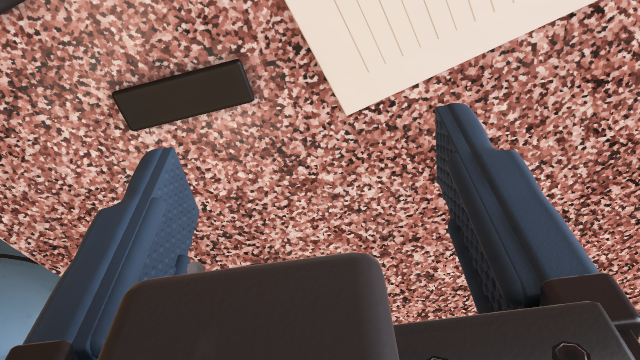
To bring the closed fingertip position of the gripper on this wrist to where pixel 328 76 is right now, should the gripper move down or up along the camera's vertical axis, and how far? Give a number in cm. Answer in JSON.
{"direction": "up", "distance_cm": 9.1}

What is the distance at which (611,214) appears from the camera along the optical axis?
1.814ft

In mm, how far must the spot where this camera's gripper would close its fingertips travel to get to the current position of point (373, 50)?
304

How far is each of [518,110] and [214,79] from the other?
0.975ft

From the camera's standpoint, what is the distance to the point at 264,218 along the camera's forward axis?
21.59 inches

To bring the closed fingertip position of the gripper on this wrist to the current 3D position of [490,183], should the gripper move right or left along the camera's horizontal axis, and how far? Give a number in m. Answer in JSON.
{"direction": "right", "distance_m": 0.043}

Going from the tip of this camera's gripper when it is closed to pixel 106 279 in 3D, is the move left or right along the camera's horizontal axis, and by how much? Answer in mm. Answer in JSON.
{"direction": "left", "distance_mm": 44}

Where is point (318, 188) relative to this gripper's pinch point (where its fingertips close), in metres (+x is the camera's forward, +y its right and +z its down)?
(0.368, 0.002, 0.015)

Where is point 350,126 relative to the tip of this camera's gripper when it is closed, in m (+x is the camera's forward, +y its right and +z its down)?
(0.325, 0.034, -0.048)

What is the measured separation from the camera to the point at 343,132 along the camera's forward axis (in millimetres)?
487

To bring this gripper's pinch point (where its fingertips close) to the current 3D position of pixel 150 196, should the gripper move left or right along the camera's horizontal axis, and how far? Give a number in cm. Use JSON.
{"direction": "left", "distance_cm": 4.3}

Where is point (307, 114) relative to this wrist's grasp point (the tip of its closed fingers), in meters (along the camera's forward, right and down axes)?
(0.317, -0.009, -0.059)

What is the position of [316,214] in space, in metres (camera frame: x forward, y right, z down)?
(0.546, -0.004, 0.039)

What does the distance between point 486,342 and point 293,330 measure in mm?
34

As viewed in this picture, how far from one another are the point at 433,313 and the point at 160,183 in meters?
0.573

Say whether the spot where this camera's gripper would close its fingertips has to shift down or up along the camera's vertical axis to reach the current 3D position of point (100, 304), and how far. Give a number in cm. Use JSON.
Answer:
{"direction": "down", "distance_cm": 3.2}

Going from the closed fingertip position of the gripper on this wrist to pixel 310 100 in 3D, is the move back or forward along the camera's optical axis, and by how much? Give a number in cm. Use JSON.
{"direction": "forward", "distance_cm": 30.8}

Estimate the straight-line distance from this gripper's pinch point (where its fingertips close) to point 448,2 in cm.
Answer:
31.6

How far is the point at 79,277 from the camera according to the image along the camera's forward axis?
0.107m

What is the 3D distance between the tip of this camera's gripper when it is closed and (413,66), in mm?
317
